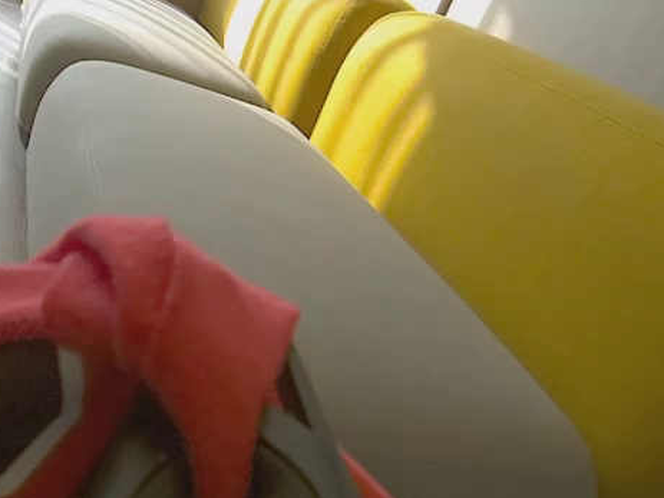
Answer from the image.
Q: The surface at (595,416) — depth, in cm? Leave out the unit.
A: 88.8
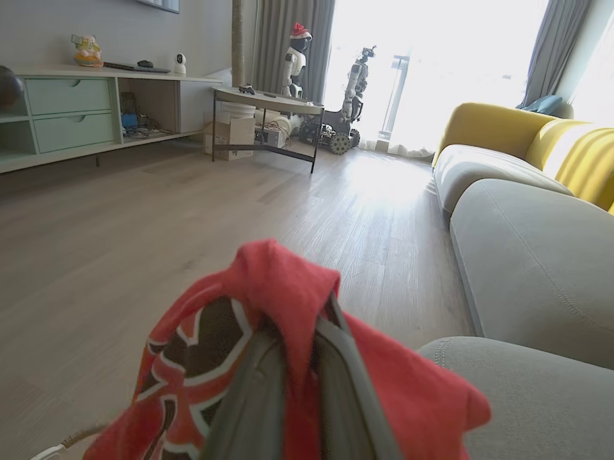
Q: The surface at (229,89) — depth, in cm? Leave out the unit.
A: 230.5
